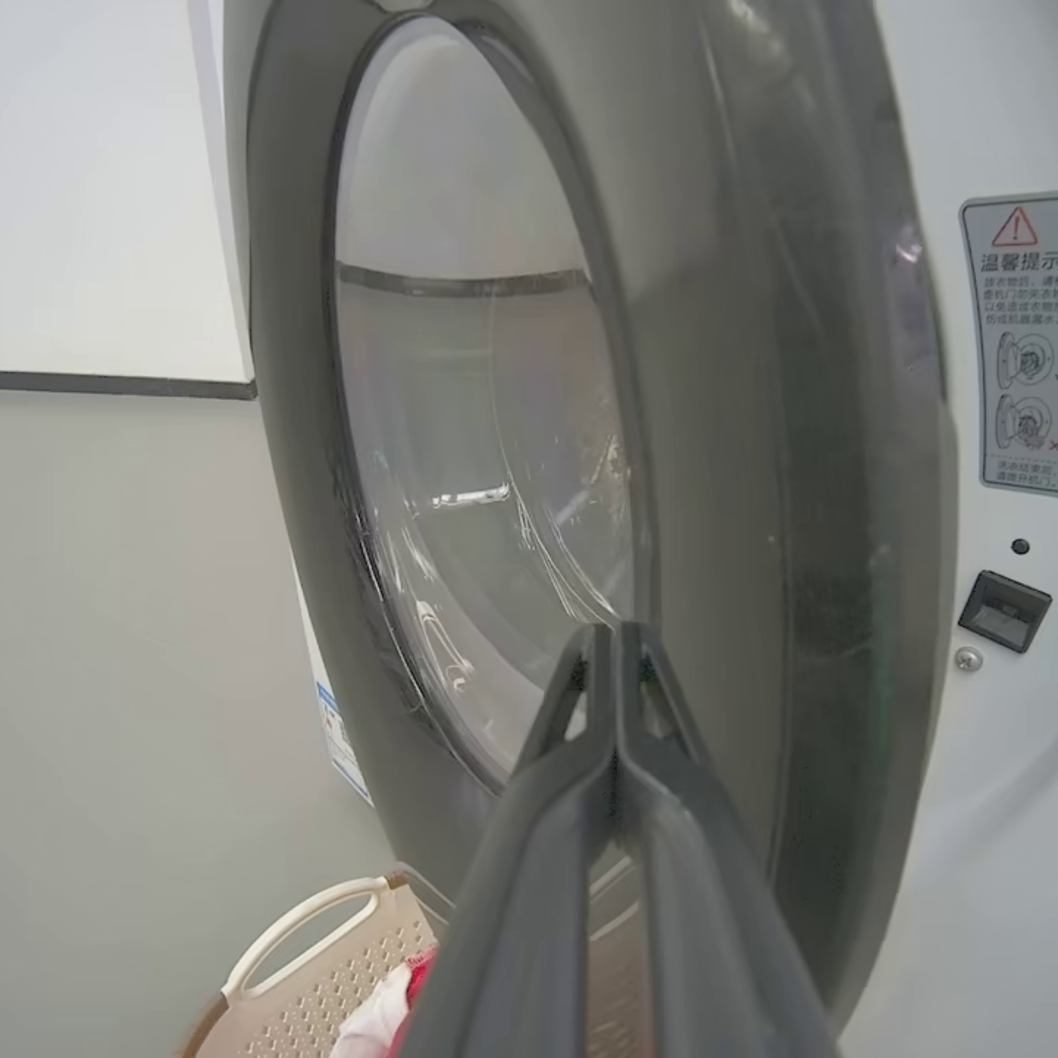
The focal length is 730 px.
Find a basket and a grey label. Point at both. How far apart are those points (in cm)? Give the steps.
Basket: at (279, 1016), depth ≈ 44.1 cm
Grey label: at (1019, 237), depth ≈ 19.0 cm
Offset in the image plane ≈ 48.7 cm
Depth offset = 44.1 − 19.0 = 25.1 cm
Straight-line distance = √(offset in the image plane² + depth offset²) = √(48.7² + 25.1²) = 54.8 cm
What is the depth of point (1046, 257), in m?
0.19
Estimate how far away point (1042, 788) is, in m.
0.23
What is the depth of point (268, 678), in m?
0.86
